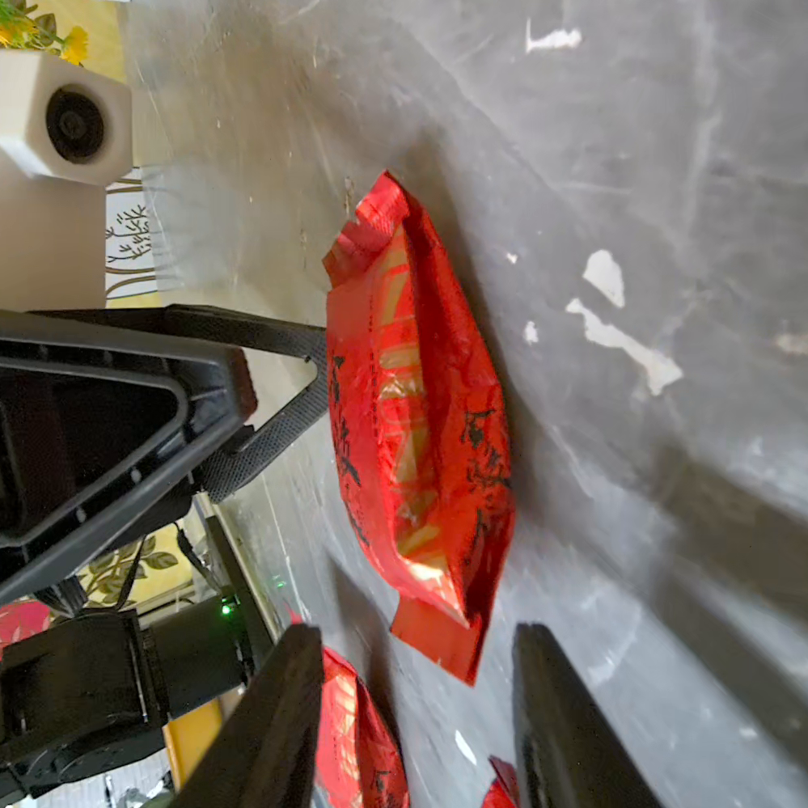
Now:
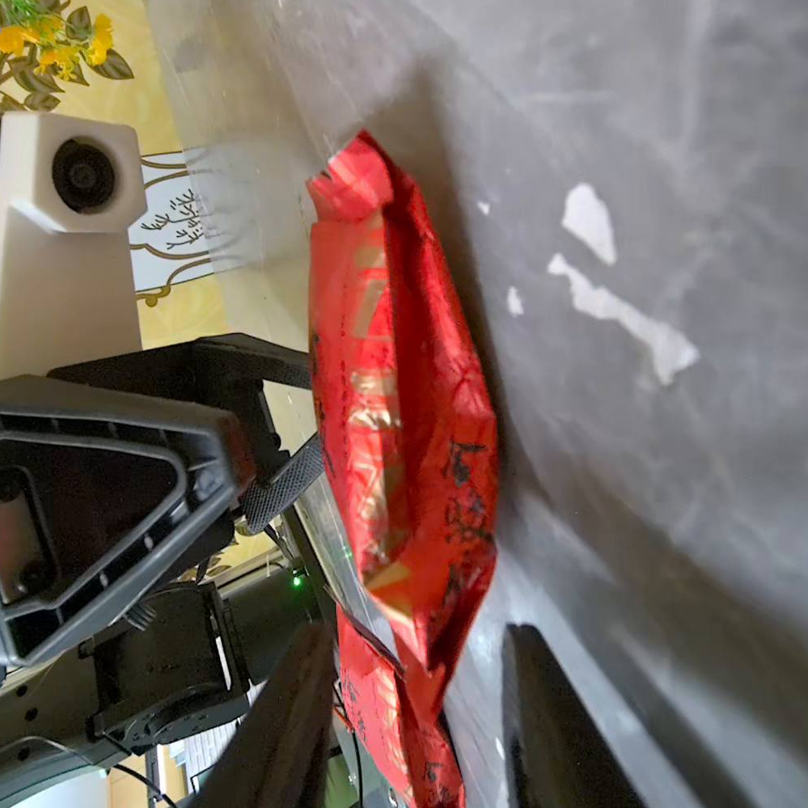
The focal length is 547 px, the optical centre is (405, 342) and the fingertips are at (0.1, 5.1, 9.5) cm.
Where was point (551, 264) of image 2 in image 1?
[568, 305]
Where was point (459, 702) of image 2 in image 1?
[415, 702]
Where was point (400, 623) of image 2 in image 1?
[427, 580]
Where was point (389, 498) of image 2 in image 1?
[418, 460]
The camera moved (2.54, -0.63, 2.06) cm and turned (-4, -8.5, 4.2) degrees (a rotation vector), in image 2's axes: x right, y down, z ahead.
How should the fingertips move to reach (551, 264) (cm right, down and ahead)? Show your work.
Same point in image 1: (568, 305)
Lens distortion: small
Corrected for the turn = (568, 305) rotated by (4, 8.5, -4.2) degrees = (658, 247)
Parallax in x = 658 − 551 = 107 px
Pixels from centre = 658 − 405 = 253 px
Depth = (focal length × move right − pixels from centre × move ahead) ÷ parallax = (547 × 2.54 − 253 × 2.06) ÷ 107 = (1389.38 − 521.18) ÷ 107 = 868.2 ÷ 107 = 8.1 cm
Right of the camera = (x − centre x) × depth ÷ focal length = (551 − 405) × 8.1 ÷ 547 = 2.2 cm
Down from the camera = (y − centre y) × depth ÷ focal length = (264 − 342) × 8.1 ÷ 547 = -1.2 cm
From the fingertips = (right, down, depth) − fingertips = (2.2, -1.2, 8.1) − (0.1, 5.1, 9.5) = (2.1, -6.3, -1.4) cm
Between the fingers? no
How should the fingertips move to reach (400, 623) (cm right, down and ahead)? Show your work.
Same point in image 1: (427, 580)
Lens distortion: small
Corrected for the turn = (427, 580) rotated by (4, 8.5, -4.2) degrees = (524, 535)
Parallax in x = 524 − 400 = 124 px
Pixels from centre = 524 − 405 = 119 px
Depth = (focal length × move right − pixels from centre × move ahead) ÷ parallax = (547 × 2.54 − 119 × 2.06) ÷ 124 = (1389.38 − 245.14) ÷ 124 = 1144.24 ÷ 124 = 9.2 cm
Right of the camera ≈ -0.1 cm
Down from the camera ≈ 4.4 cm
From the fingertips = (right, down, depth) − fingertips = (-0.1, 4.4, 9.2) − (0.1, 5.1, 9.5) = (-0.2, -0.7, -0.3) cm
Between the fingers? yes
